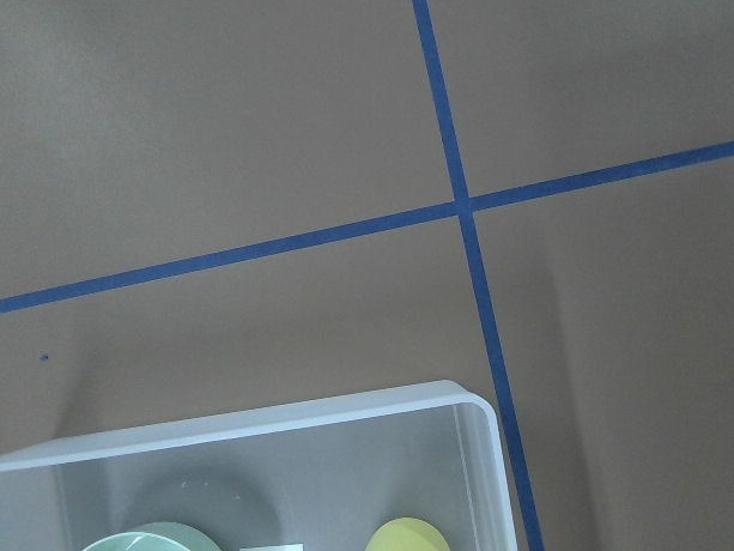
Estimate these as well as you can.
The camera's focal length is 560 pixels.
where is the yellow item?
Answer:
inside the white bin
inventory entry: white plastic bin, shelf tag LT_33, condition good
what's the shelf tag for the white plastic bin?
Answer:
LT_33
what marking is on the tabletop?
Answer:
crossing blue lines
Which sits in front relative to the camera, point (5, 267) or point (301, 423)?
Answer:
Point (301, 423).
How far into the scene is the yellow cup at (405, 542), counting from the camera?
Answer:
348 millimetres.
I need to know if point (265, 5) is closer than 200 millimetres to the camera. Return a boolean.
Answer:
False
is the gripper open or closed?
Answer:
can't tell, there's no gripper visible in the photo.
